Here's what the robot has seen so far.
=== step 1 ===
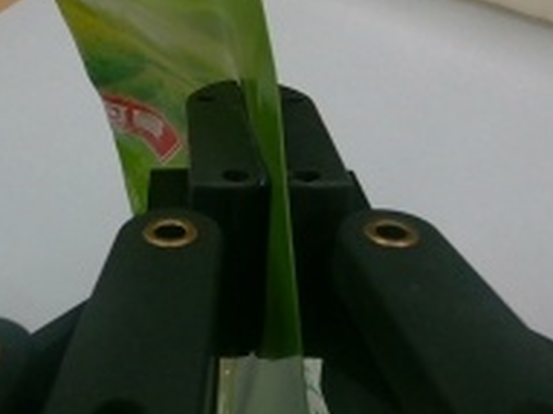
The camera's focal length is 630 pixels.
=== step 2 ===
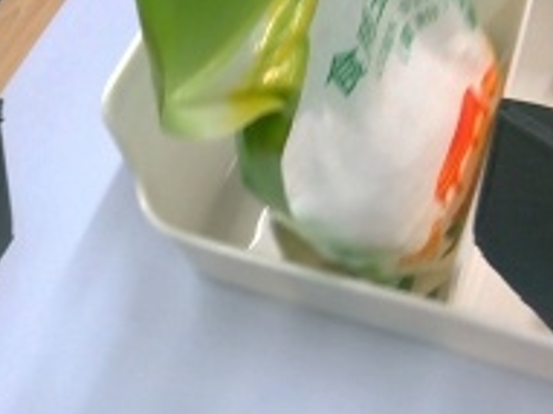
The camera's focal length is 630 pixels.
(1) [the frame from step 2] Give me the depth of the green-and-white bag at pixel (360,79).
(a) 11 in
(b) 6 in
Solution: (b) 6 in
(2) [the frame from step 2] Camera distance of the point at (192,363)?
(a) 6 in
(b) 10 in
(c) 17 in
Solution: (b) 10 in
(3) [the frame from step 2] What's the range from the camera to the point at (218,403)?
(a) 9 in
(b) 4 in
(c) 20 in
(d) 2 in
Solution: (a) 9 in
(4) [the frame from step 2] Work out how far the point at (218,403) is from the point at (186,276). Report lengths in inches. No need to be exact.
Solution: 2 in.
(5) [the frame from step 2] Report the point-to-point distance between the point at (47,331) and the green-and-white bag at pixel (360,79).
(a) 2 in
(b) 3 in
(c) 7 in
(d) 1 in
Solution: (c) 7 in
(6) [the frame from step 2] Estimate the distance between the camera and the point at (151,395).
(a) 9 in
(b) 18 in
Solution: (a) 9 in
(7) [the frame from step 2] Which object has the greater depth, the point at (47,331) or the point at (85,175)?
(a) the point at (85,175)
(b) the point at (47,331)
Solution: (a) the point at (85,175)
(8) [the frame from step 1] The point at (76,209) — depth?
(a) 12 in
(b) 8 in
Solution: (a) 12 in
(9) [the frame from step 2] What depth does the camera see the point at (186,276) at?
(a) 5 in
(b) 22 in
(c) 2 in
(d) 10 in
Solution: (d) 10 in
